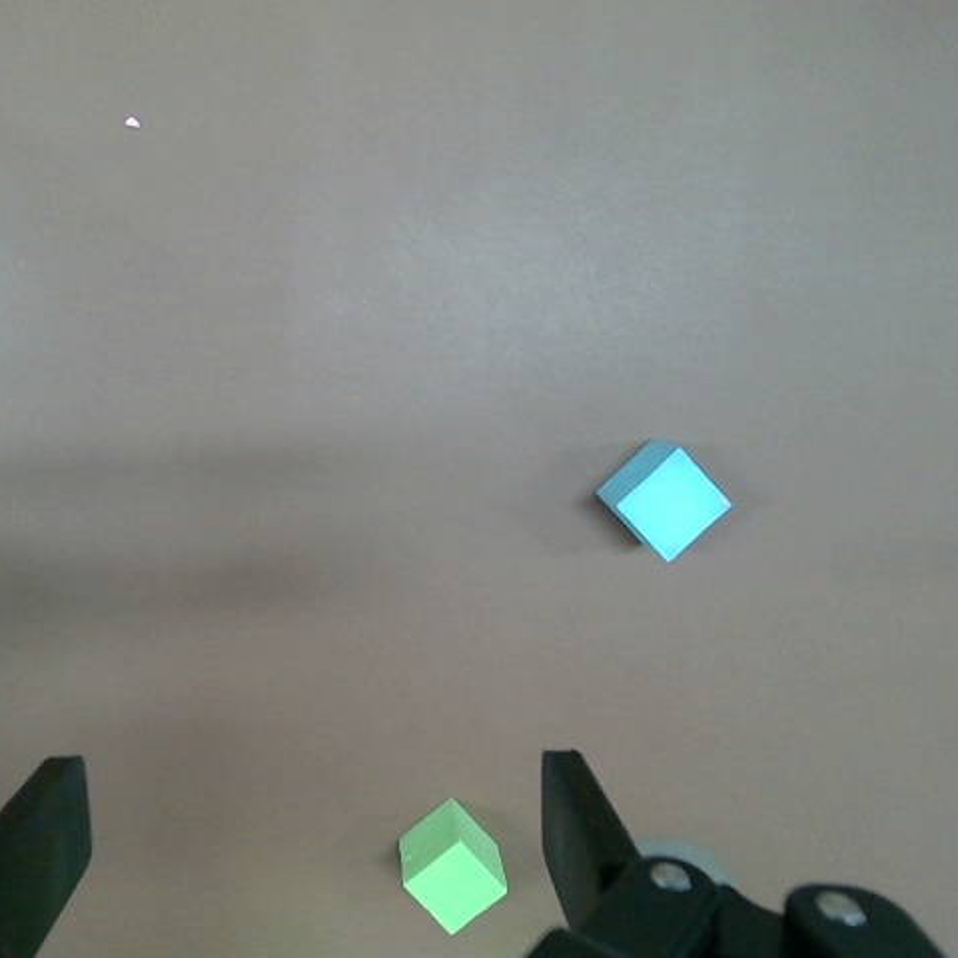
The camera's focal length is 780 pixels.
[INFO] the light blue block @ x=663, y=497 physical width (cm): 7.0
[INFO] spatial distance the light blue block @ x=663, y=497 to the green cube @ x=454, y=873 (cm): 33.1
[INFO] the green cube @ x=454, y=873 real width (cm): 8.1
